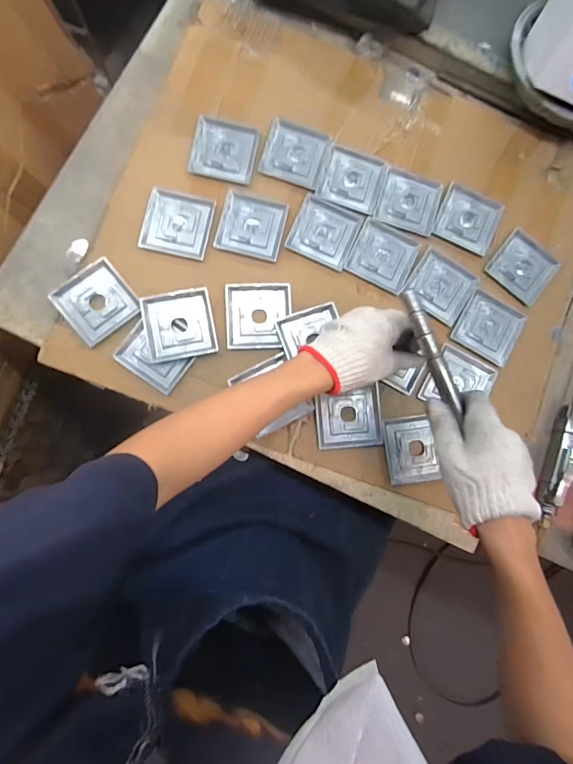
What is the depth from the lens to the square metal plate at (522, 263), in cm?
59.0
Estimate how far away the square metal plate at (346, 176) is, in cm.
58.6
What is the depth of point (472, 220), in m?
0.59
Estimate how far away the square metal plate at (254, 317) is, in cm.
54.3
